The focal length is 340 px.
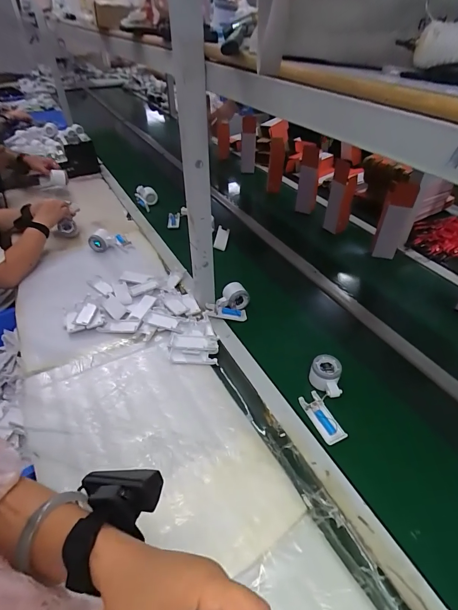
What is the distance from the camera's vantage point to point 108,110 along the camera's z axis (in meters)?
2.343

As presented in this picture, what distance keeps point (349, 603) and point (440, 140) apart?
0.545m

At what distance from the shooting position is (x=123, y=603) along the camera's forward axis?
0.749ft

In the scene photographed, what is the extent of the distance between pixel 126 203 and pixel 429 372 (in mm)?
1141

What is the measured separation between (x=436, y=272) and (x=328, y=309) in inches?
14.24

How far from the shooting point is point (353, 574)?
1.545 feet

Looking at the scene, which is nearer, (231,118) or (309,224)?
(309,224)

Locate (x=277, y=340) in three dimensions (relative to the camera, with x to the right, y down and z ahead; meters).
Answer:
(0.154, 0.112, 1.080)

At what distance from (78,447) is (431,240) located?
1166mm

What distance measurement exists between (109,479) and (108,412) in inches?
14.08

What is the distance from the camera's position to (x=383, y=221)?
102.6 centimetres

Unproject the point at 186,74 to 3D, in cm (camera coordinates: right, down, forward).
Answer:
(-7.2, -38.8, 57.4)

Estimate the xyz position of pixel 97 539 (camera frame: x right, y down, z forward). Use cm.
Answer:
(-10.2, 18.3, 26.6)

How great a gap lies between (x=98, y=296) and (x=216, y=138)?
52.18 inches

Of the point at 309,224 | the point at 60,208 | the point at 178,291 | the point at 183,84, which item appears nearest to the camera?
the point at 183,84

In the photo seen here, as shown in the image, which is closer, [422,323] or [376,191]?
[422,323]

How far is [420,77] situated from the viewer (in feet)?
1.168

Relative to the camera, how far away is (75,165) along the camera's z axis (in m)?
1.496

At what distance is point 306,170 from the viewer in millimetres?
1316

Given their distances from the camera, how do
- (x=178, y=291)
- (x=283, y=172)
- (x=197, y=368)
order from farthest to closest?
(x=283, y=172)
(x=178, y=291)
(x=197, y=368)

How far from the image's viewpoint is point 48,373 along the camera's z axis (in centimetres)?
71.7

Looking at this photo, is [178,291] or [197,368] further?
[178,291]

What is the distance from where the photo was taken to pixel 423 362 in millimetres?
780
